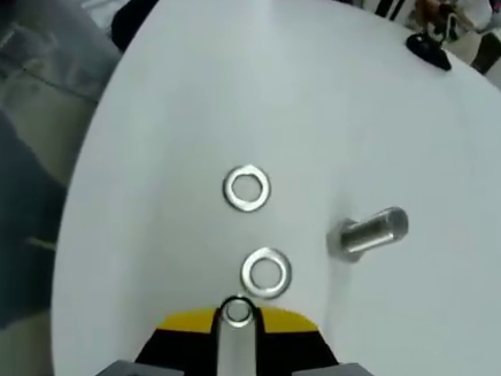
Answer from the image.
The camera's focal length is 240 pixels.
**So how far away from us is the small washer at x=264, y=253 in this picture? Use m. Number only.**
0.165

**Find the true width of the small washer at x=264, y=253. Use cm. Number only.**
3.5

